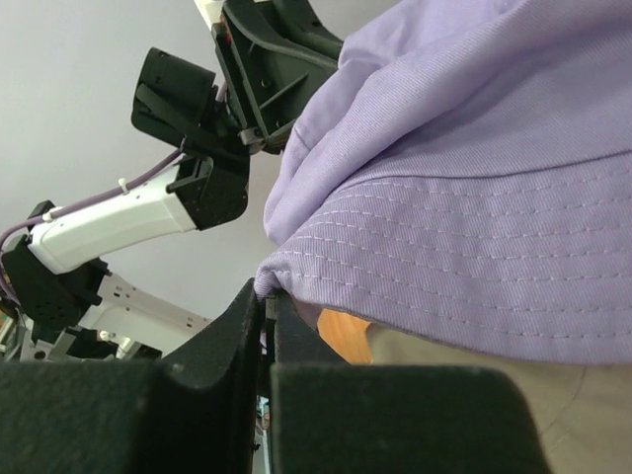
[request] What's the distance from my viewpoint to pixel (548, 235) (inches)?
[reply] 4.9
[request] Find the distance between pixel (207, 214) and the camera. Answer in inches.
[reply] 16.1
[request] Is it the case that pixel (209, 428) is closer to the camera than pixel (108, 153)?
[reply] yes
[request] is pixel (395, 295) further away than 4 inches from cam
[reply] yes
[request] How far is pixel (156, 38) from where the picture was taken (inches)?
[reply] 25.5
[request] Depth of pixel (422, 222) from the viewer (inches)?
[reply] 5.3
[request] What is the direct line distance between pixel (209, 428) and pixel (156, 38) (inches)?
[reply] 28.6
